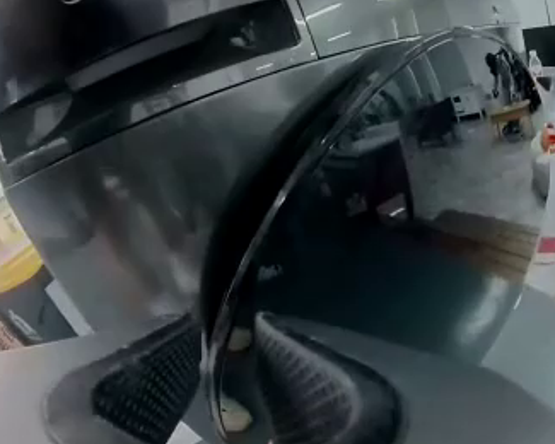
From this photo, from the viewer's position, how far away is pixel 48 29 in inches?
3.19

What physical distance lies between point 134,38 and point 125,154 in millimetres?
64

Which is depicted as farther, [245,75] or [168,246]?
[168,246]

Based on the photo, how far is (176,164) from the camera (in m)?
0.131

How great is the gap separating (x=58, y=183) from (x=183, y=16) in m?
0.118

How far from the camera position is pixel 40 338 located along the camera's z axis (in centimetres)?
56.4

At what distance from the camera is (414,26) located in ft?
0.490

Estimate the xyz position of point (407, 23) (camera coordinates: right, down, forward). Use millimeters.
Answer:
(99, -135, 147)

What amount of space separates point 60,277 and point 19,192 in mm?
61

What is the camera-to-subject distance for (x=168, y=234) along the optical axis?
0.144 meters

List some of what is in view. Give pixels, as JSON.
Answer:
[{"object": "door", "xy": [391, 188]}]

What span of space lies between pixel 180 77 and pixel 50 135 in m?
0.082

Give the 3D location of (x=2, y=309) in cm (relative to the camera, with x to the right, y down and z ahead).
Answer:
(-75.8, 29.2, 48.2)

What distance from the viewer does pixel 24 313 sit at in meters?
0.509

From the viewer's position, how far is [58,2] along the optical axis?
77mm

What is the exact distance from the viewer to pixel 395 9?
0.462 feet

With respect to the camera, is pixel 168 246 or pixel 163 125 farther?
pixel 168 246
